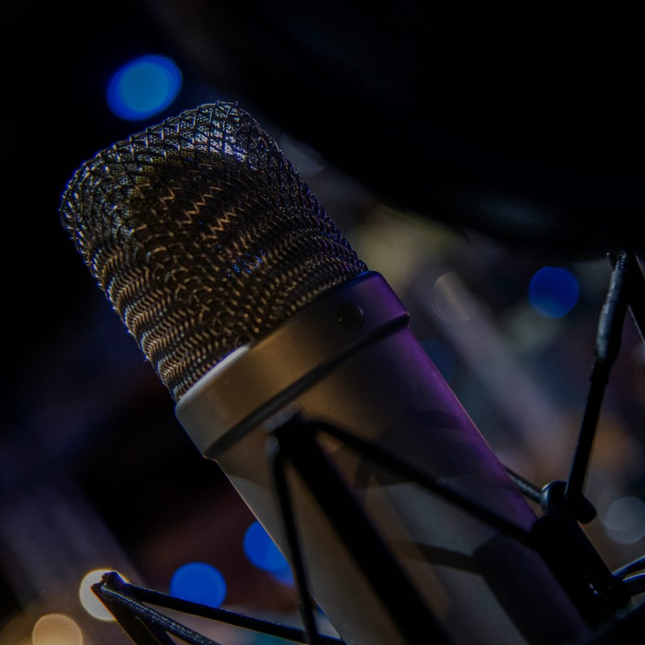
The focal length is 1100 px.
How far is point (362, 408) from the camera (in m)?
0.236
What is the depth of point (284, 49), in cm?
17.6
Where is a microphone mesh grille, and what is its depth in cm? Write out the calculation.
Location: (202, 238)
Opposite edges: (81, 166), (311, 300)
Size in pixels = √((311 - 81)² + (300 - 166)²) = 266 px
True size ≈ 6.3 cm
Distance = focal length · true size / size in pixels = 1100 · 6.3 / 266 = 26.1 cm
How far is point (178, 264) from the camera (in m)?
0.255
